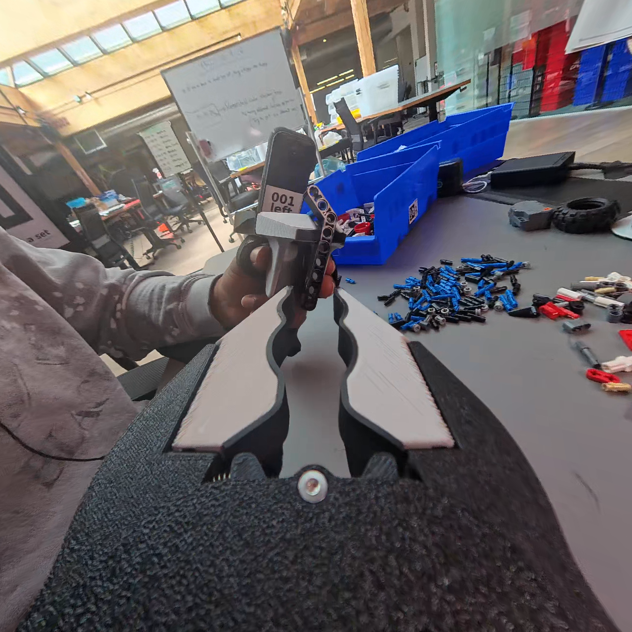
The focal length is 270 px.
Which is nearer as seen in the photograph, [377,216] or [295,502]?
[295,502]

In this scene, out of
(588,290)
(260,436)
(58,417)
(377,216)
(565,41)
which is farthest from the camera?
(565,41)

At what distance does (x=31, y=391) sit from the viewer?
20.5 cm

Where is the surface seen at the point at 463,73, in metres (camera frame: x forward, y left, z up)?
(4.506, -2.514, 4.125)

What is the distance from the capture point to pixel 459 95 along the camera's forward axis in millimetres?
4749

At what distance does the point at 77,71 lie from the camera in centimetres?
487.7

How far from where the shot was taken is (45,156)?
485.9cm

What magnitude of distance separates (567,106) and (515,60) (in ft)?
3.35

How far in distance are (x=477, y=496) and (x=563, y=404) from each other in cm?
18.1

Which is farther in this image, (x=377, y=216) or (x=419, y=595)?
(x=377, y=216)

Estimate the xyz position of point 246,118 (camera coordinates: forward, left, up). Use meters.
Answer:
(2.079, 0.546, 1.552)

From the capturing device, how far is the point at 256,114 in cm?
208.4

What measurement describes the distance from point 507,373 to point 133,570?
0.24 metres

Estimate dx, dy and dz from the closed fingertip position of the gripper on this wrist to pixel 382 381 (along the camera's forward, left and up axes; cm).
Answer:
(-7.3, -2.0, -3.4)

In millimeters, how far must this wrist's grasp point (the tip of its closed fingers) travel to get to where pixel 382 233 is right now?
261

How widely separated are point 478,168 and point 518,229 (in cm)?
35.4

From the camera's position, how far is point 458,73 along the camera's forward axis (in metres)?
4.60

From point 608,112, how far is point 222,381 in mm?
4840

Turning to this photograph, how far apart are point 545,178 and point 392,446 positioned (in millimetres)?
583

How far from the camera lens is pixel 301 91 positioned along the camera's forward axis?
207.7 cm

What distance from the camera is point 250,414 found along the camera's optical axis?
0.07 m

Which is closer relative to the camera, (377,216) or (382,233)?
(377,216)

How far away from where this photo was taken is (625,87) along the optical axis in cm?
302.3

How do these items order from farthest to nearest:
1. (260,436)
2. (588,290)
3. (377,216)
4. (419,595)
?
(377,216)
(588,290)
(260,436)
(419,595)

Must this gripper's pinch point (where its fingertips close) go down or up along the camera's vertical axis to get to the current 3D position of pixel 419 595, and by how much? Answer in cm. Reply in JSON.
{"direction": "down", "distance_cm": 5.6}

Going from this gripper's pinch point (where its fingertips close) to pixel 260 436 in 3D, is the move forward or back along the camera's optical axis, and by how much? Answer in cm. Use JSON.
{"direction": "back", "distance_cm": 8.5}

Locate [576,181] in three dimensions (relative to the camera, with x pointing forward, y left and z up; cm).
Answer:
(41.5, -40.7, 21.0)
